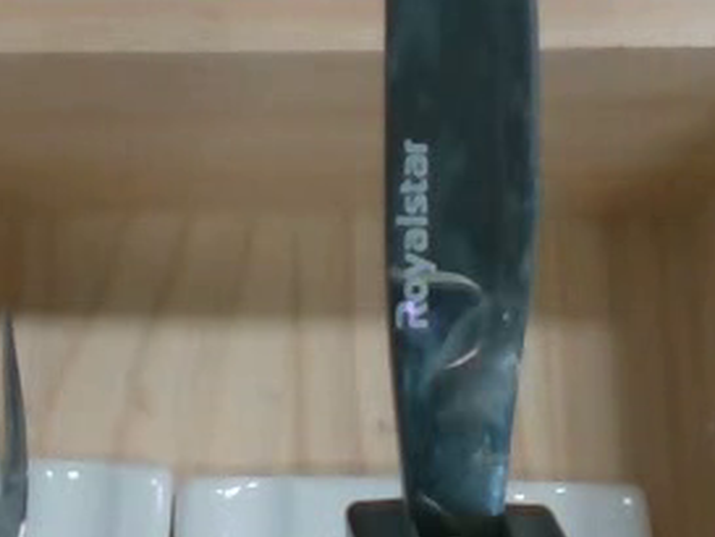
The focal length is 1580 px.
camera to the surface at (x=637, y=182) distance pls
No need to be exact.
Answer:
15 inches.
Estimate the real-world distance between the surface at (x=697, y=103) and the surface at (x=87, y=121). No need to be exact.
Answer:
About 5 inches, straight-line.
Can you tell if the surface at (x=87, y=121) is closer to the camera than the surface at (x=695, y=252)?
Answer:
yep
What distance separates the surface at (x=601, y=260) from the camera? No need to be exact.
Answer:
Estimated at 16 inches.
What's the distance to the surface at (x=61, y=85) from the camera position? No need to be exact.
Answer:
Depth: 13 inches.
